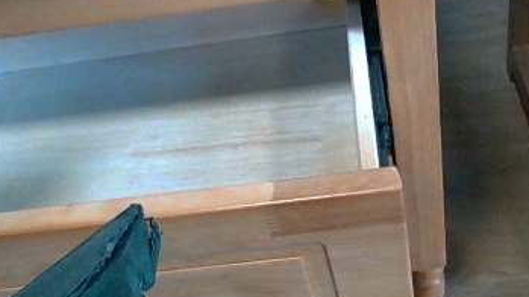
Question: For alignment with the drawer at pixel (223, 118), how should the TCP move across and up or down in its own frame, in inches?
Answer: left by 3.7 in; down by 7.4 in

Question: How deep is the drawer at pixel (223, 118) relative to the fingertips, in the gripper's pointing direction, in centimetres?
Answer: 31.6 cm

